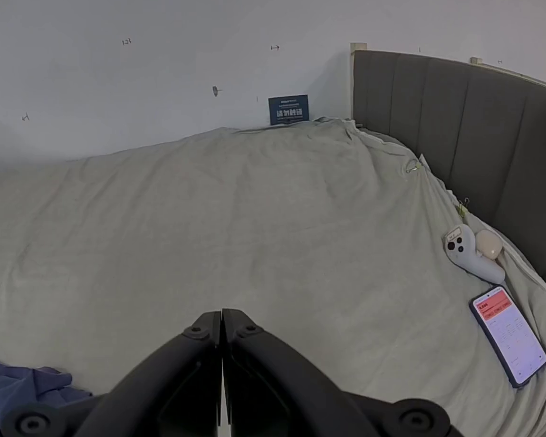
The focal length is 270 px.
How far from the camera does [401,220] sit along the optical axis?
51.0cm

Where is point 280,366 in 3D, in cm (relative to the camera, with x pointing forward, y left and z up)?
(7.0, -0.3, -4.2)

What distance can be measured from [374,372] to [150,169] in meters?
0.810

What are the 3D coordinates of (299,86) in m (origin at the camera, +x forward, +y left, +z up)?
(1.091, -0.130, 0.569)

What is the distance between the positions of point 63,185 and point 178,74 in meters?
0.647

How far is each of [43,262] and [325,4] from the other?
1.334 meters

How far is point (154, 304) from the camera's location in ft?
1.271

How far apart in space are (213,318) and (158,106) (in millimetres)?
1158

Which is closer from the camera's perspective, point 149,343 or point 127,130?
point 149,343

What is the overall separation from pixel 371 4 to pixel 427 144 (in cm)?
79.8

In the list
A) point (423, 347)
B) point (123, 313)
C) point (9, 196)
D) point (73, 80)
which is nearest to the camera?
point (423, 347)

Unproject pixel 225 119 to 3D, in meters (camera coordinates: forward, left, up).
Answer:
(1.117, 0.201, 0.433)

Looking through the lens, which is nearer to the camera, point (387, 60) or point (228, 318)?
point (228, 318)

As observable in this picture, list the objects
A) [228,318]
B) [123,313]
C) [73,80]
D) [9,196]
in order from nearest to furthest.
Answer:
[228,318] → [123,313] → [9,196] → [73,80]

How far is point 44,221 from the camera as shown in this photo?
565 millimetres

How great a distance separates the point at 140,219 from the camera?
569 mm

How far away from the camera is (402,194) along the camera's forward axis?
57.6 cm

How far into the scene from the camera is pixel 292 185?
2.137 ft

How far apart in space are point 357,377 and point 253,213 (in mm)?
376

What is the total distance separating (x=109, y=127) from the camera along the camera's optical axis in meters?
1.023

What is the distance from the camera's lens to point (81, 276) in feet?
1.389

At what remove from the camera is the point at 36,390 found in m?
0.218

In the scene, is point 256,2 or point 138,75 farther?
point 138,75
